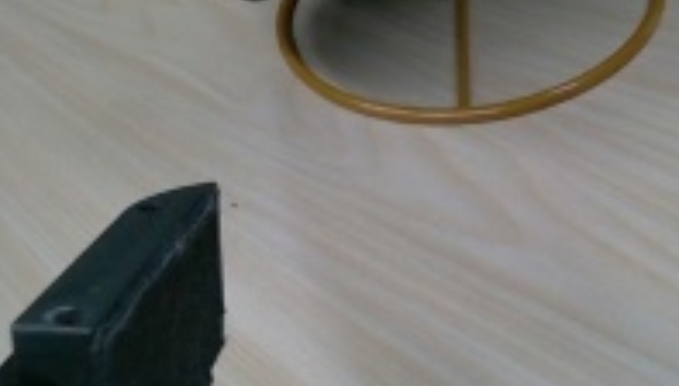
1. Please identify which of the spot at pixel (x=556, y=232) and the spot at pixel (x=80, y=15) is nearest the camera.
the spot at pixel (x=556, y=232)
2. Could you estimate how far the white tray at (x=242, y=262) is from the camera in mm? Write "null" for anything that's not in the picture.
null
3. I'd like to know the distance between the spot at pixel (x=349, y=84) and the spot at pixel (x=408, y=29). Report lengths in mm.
38 millimetres
